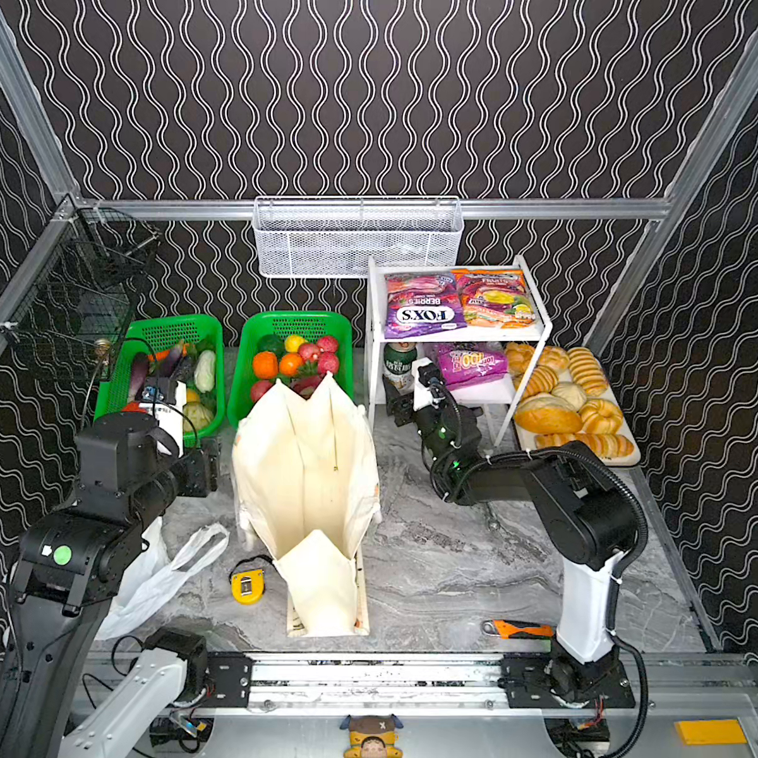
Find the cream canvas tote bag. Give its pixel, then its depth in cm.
(304, 475), 98.9 cm
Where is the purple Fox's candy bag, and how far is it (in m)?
(414, 303), 0.795 m
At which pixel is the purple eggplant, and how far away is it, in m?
(141, 364), 1.163 m
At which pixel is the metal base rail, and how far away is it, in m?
(221, 681), 0.755 m
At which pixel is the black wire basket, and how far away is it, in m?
(71, 315), 0.953 m
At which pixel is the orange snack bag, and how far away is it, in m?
(500, 299), 0.800 m
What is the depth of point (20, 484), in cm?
80.7
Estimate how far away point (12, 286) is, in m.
0.773
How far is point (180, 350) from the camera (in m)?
1.165
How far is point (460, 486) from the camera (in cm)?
74.8
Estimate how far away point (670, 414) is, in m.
0.965
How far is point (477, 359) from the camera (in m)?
0.897
